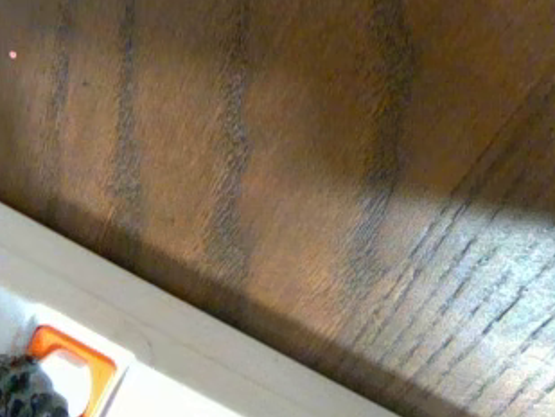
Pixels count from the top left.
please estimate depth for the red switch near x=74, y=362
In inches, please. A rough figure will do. 4 in.
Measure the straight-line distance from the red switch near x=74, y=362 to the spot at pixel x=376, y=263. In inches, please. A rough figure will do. 2 in.
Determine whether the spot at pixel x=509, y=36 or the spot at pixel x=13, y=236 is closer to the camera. The spot at pixel x=509, y=36.
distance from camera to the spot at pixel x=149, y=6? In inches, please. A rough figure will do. 3 in.
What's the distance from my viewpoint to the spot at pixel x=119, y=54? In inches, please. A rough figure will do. 4 in.
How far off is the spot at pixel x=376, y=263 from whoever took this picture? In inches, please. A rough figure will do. 4 in.
